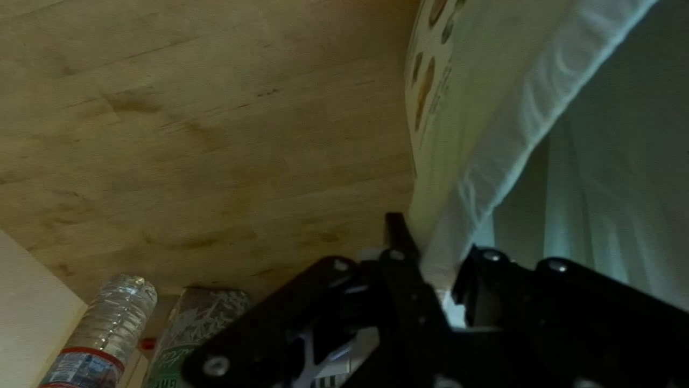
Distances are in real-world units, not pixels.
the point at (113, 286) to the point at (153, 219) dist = 0.114 meters
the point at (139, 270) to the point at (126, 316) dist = 0.054 meters
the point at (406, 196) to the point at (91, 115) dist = 0.293 meters
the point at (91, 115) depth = 0.339 meters
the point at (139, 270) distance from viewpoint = 0.470 meters
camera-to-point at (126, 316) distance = 0.441 meters
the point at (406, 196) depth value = 0.395 meters
